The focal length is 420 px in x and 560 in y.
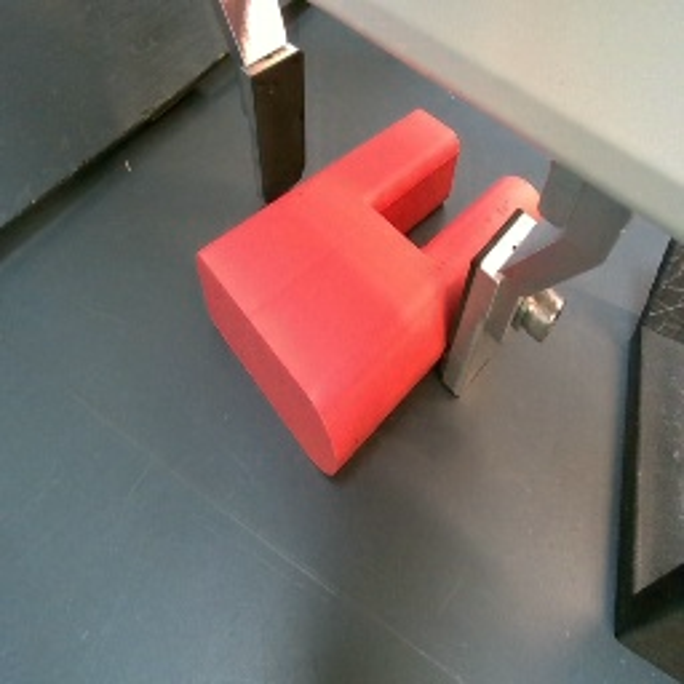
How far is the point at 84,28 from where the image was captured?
0.170 metres

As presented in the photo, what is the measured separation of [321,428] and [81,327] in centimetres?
9.0

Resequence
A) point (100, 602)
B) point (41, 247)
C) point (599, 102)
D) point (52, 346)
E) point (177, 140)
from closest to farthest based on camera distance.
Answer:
1. point (599, 102)
2. point (100, 602)
3. point (52, 346)
4. point (41, 247)
5. point (177, 140)

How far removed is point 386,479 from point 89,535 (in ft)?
0.253

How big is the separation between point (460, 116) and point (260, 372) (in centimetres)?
15.5

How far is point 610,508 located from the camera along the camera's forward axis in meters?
0.112

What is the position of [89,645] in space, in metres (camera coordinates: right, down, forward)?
(-0.055, 0.051, 0.093)

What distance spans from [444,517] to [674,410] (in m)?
0.073

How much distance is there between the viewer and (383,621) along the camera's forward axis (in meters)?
0.097

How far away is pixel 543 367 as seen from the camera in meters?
0.135

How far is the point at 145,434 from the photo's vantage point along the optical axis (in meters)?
0.119

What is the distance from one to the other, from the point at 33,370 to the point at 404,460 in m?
0.115

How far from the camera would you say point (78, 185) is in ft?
0.566

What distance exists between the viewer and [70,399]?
124mm

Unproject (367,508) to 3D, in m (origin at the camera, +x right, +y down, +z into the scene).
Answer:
(0.009, 0.032, 0.110)

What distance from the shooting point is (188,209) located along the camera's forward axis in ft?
0.549

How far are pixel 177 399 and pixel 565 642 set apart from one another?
112 millimetres

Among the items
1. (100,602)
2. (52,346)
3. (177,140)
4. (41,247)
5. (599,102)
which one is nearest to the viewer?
(599,102)

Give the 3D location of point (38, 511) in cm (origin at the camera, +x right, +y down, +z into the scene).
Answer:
(-7.6, 3.2, 10.7)

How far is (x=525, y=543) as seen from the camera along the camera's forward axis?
0.107 metres

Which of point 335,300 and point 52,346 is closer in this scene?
point 335,300

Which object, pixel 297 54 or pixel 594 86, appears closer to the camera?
pixel 594 86

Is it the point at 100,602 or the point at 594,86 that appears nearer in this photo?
the point at 594,86
